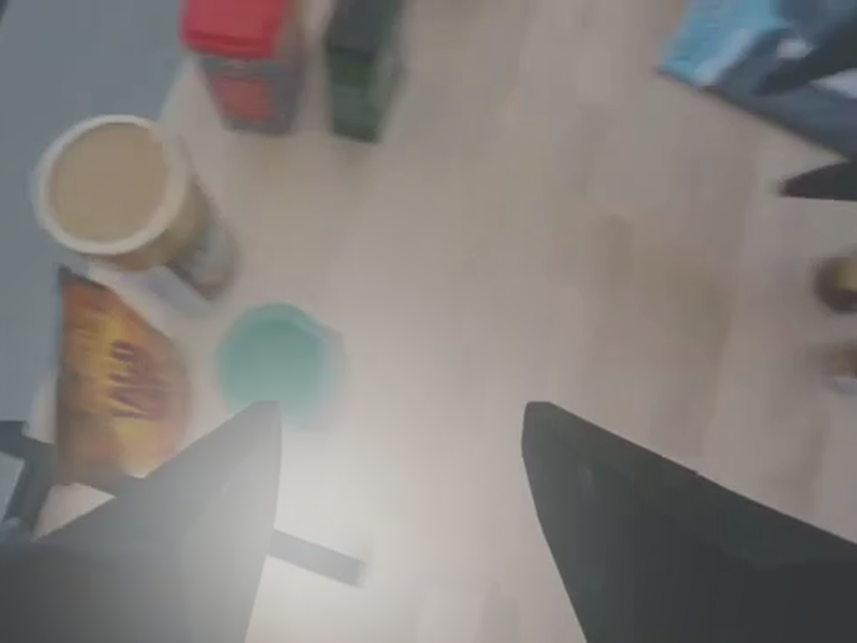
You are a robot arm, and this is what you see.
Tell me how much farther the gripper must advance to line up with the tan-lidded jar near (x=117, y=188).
About 120 millimetres.

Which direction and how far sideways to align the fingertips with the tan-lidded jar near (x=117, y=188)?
97 millimetres left.

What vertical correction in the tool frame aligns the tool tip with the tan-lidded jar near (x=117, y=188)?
31 millimetres up.

